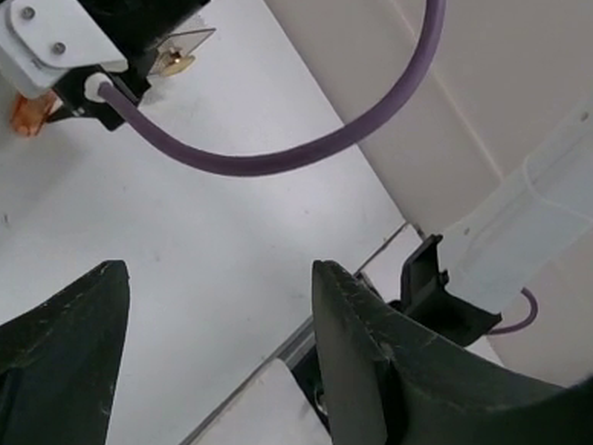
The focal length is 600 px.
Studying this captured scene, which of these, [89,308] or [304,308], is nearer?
[89,308]

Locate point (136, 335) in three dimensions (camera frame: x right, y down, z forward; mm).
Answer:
(-109, 77, 400)

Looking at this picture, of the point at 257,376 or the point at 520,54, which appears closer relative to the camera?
the point at 257,376

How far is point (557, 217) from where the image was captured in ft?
1.381

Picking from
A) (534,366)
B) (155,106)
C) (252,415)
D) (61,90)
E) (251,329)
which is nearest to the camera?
(61,90)

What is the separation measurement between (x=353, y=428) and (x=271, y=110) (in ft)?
2.038

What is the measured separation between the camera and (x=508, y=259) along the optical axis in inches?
17.71

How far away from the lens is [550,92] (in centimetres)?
74.1

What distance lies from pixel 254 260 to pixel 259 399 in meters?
0.129

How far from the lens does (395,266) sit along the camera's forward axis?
29.34 inches

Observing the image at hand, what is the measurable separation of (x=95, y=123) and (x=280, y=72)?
1.141 ft

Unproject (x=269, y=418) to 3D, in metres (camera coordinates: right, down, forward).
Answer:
(-0.021, 0.149, 0.460)

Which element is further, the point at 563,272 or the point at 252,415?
the point at 563,272

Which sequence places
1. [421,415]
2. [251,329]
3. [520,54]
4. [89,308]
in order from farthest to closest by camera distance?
[520,54], [251,329], [89,308], [421,415]

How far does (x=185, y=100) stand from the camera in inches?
22.60

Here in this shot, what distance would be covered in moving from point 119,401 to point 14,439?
313 millimetres

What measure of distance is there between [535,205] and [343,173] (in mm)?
361

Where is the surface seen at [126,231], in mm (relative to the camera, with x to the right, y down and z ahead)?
(-127, 7, 436)

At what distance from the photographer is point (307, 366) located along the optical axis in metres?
0.522

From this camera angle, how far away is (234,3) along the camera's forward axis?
0.759 m

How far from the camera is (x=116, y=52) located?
28.0 cm

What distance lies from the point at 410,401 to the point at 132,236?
0.394 metres

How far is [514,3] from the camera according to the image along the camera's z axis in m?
0.729
